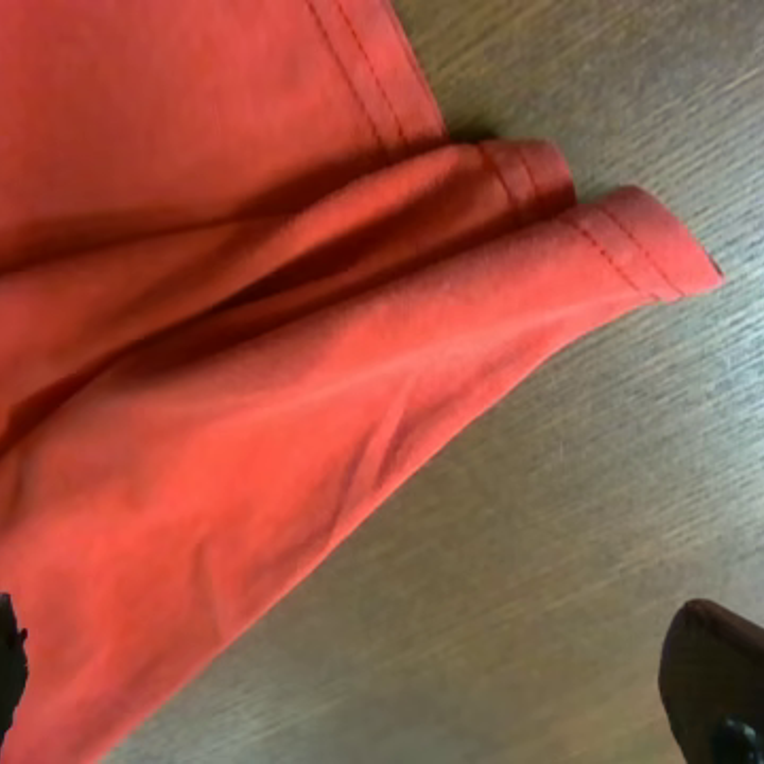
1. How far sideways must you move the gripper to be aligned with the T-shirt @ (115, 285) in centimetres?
6.2 to the left
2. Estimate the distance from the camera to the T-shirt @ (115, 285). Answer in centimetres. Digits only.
18.7
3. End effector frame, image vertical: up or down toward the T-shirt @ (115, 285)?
up
